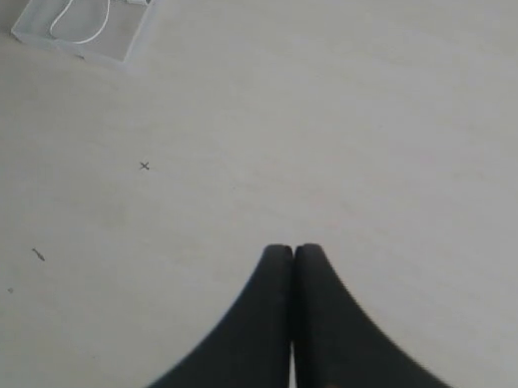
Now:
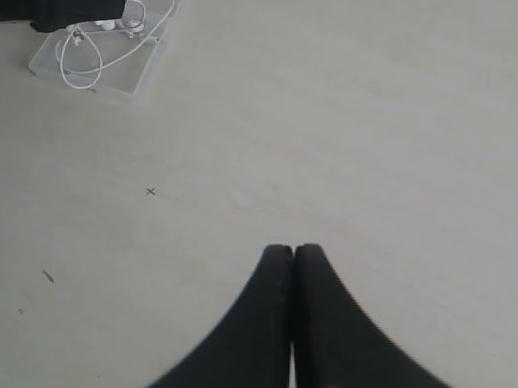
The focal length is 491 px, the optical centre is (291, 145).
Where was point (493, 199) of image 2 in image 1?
[508, 175]
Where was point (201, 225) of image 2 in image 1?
[196, 202]
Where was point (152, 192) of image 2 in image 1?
[146, 166]
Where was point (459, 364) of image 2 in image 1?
[468, 348]
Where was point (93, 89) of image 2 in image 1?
[81, 55]
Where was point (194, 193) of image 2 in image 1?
[189, 167]
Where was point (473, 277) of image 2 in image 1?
[484, 257]
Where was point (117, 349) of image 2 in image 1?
[110, 330]
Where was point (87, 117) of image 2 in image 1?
[75, 86]
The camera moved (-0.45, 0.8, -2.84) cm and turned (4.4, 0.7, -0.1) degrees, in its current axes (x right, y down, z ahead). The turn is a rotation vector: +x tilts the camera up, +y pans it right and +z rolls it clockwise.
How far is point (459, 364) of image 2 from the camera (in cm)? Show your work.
Match in image 1: (468, 348)
Lens distortion: small
Corrected for the turn = (468, 348) rotated by (-4.4, -0.7, 0.1) degrees = (467, 393)
Parallax in y = 393 − 364 = 29 px
Pixels from centre = 393 − 145 = 248 px
Depth = (focal length × move down − pixels from centre × move ahead) / parallax = (491 × 0.8 − 248 × (-2.84)) / 29 = (392.8 − (-704.32)) / 29 = 1097.12 / 29 = 37.8 cm
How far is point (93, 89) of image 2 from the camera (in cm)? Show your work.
Match in image 1: (81, 55)
Lens distortion: small
Corrected for the turn = (81, 55) rotated by (-4.4, -0.7, 0.1) degrees = (76, 93)
Parallax in x = 76 − 93 = -17 px
Pixels from centre = 76 − 291 = -215 px
Depth = (focal length × move right − pixels from centre × move ahead) / parallax = (491 × (-0.45) − (-215) × (-2.84)) / (-17) = (-220.95 − 610.6) / (-17) = -831.55 / (-17) = 48.9 cm
